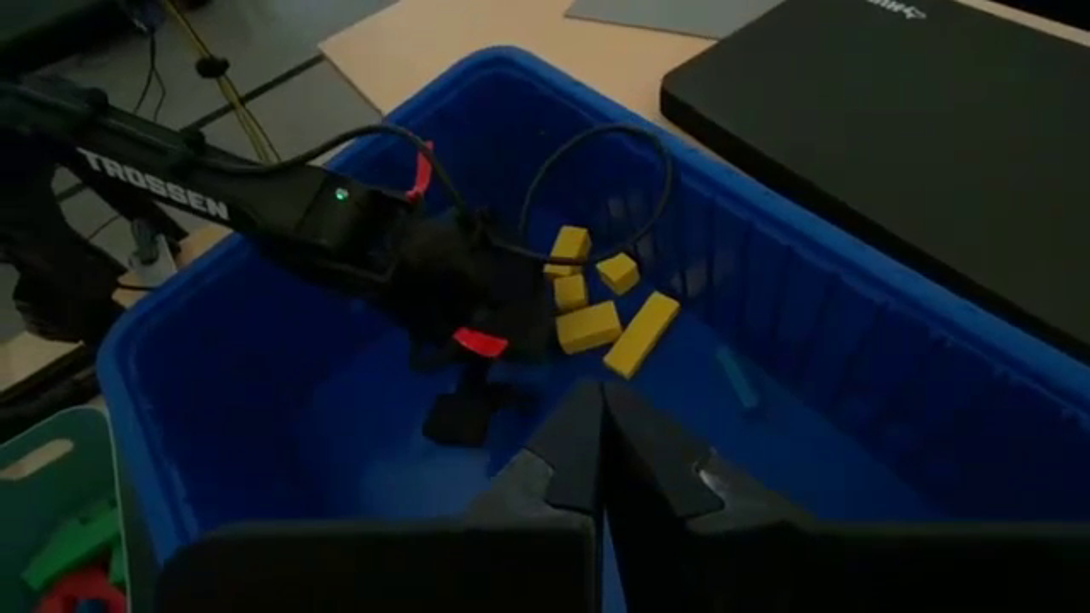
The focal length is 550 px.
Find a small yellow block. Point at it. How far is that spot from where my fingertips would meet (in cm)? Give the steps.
Where the fingertips would meet: pixel (602, 402), depth ≈ 10.9 cm
Small yellow block: pixel (656, 314), depth ≈ 54.1 cm
Ahead = object depth - fingertip depth = 54.1 - 10.9 = 43.2 cm
Right of the fingertips ≈ 9.4 cm
Down from the fingertips ≈ -1.3 cm
Distance = √(ahead² + right² + down²) = √(43.2² + 9.4² + (-1.3)²) = 44.2 cm
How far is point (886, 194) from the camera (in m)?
0.544
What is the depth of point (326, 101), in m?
2.285
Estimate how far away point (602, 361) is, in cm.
54.6
